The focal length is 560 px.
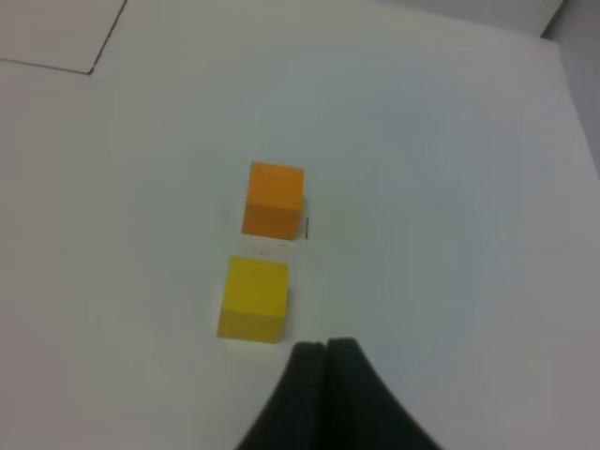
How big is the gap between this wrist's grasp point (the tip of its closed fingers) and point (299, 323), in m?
0.272

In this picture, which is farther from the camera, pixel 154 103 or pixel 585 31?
pixel 585 31

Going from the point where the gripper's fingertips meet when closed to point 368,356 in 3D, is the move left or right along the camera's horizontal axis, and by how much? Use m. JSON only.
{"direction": "right", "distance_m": 0.043}

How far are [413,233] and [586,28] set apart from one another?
1.101ft

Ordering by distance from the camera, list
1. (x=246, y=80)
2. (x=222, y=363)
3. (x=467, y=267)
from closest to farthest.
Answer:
(x=222, y=363), (x=467, y=267), (x=246, y=80)

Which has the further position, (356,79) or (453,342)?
(356,79)

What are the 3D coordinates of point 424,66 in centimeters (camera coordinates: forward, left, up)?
(60.5, -13.4, 17.3)

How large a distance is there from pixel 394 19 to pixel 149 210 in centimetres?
39.0

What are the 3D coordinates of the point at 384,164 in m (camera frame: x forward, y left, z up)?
(0.502, -0.077, 0.057)

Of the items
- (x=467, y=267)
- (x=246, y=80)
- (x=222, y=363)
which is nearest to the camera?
(x=222, y=363)

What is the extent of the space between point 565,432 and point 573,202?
219 millimetres

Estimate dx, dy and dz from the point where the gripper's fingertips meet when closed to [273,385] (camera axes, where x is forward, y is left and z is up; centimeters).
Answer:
(24.0, 2.0, -6.9)

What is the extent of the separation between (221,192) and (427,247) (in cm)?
16.9

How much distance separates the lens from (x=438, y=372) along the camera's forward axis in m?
0.382

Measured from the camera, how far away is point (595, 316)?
43.2 centimetres

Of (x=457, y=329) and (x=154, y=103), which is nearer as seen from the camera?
(x=457, y=329)

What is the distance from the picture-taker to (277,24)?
0.607 meters

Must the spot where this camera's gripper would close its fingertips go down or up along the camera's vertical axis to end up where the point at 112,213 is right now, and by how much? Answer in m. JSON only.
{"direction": "up", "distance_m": 0.042}

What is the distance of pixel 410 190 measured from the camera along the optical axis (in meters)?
0.486

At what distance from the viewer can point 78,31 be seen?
0.536m

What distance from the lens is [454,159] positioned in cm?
52.0

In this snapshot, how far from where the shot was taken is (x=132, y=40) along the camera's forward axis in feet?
1.789

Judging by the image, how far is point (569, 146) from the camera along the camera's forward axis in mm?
558

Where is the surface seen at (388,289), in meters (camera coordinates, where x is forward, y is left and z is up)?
(0.419, -0.067, -0.045)

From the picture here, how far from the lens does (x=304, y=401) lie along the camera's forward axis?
90 millimetres

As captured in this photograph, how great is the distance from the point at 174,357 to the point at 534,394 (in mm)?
240

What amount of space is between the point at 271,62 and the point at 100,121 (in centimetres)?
18.1
